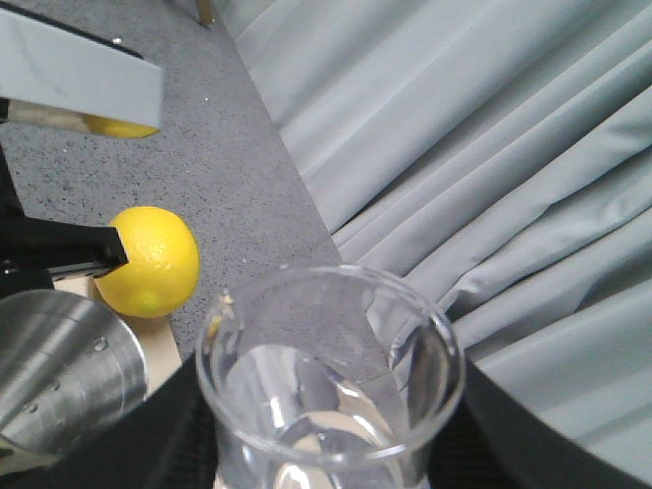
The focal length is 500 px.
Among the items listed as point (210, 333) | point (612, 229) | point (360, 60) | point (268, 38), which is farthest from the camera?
point (268, 38)

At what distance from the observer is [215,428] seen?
0.308 feet

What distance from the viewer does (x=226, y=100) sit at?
2.249 feet

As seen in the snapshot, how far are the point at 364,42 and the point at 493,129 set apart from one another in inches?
9.90

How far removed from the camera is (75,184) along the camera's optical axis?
402 mm

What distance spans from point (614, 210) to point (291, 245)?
0.34 metres

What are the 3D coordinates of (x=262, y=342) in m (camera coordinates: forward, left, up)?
(0.114, 0.015, -0.025)

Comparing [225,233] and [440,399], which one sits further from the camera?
[225,233]

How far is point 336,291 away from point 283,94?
2.255ft

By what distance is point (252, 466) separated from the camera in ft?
0.28

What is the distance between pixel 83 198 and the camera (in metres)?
0.40

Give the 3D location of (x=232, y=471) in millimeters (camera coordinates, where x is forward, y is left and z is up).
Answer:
(93, 18, -44)

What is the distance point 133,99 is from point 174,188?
14.01 inches

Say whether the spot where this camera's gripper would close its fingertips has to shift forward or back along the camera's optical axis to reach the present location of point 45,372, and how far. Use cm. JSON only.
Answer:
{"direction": "forward", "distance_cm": 1.8}

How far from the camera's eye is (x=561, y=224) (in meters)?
0.51

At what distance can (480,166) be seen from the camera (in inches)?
22.19

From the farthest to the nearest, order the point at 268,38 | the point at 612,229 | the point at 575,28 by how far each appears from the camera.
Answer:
the point at 268,38
the point at 575,28
the point at 612,229

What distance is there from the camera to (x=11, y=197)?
0.17 m

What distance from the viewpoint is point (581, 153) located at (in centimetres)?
50.7

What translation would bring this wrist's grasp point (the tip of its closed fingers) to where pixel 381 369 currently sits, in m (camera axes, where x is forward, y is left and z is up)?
(0.002, -0.012, 0.000)

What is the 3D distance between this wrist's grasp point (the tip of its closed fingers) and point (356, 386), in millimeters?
12

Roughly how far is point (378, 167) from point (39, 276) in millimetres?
520

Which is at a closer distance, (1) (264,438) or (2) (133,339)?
(1) (264,438)

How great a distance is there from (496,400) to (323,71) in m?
0.70

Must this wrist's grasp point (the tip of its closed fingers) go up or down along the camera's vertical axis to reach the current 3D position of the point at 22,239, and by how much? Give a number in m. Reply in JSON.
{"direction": "up", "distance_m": 0.030}

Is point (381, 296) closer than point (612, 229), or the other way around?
point (381, 296)

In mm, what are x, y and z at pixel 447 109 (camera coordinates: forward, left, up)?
(607, -143, 151)
